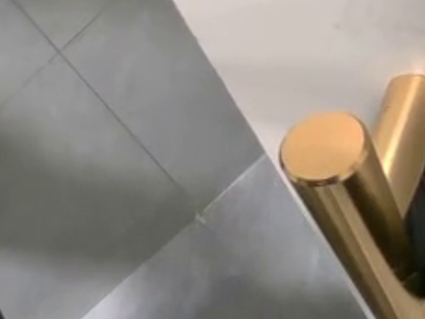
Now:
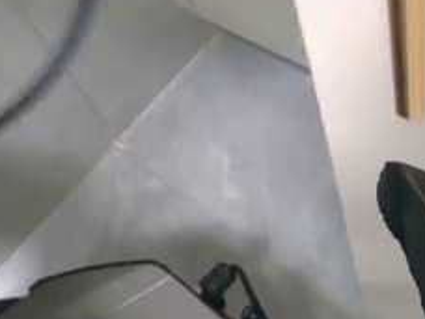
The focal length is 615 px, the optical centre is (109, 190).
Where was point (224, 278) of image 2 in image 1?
out of view
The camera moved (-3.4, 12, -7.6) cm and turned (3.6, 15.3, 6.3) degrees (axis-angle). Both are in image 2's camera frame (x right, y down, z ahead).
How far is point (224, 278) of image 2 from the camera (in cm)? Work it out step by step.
Match in image 1: out of view, so can't triangulate
Depth ~ 78.0 cm
